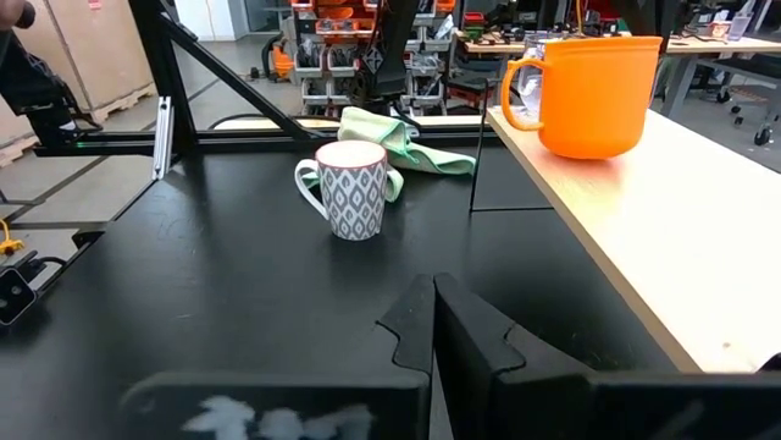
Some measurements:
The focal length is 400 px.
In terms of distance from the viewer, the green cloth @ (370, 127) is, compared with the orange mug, farther.
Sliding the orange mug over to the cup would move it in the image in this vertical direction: down.
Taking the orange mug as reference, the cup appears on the left side in the photo.
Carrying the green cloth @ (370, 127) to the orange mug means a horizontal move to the right in the frame.
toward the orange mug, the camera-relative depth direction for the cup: closer
